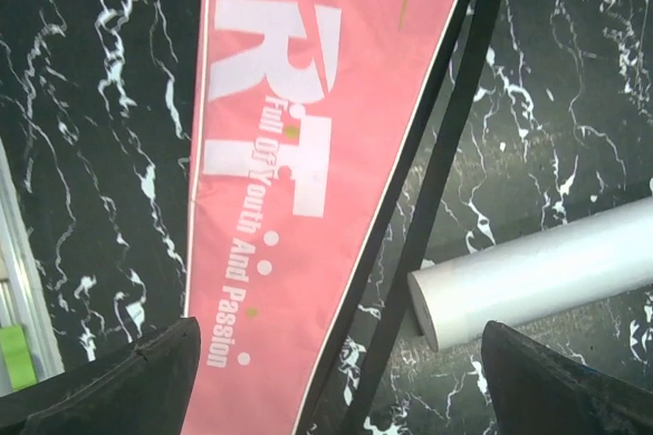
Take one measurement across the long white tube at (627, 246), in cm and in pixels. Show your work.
Physical size: about 6.1 cm
Edges: (615, 209), (640, 286)
Apparent size = sqrt((640 - 615)^2 + (286 - 209)^2) = 81 px
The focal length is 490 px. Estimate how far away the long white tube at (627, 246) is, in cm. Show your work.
Distance = focal length * physical size / apparent size = 490 * 6.1 / 81 = 36.9 cm
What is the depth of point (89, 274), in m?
0.41
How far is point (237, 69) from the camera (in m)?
0.39
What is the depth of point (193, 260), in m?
0.39
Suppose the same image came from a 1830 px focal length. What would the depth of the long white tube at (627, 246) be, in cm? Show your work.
Distance = focal length * physical size / apparent size = 1830 * 6.1 / 81 = 137.8 cm
